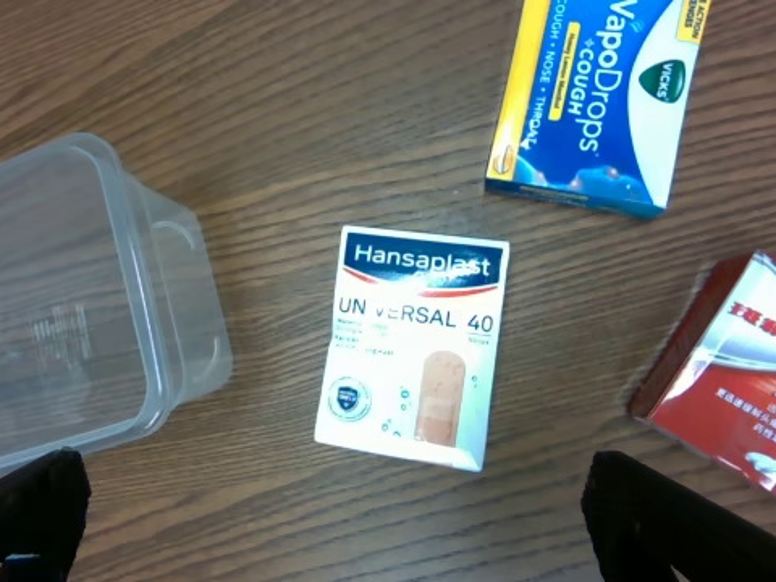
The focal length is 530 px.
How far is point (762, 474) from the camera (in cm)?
21.4
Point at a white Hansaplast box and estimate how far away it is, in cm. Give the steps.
Location: (414, 346)
Opposite edges: (398, 457), (425, 232)
Size in pixels = sqrt((425 - 398)^2 + (457 - 232)^2) = 227 px
True size: about 10.7 cm
Distance = focal length * true size / size in pixels = 530 * 10.7 / 227 = 25.0 cm
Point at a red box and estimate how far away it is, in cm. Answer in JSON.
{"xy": [762, 380], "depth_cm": 21.6}
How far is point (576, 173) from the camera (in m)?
0.244
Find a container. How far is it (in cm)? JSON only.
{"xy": [164, 325], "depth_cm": 21.5}
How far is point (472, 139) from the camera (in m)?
0.282
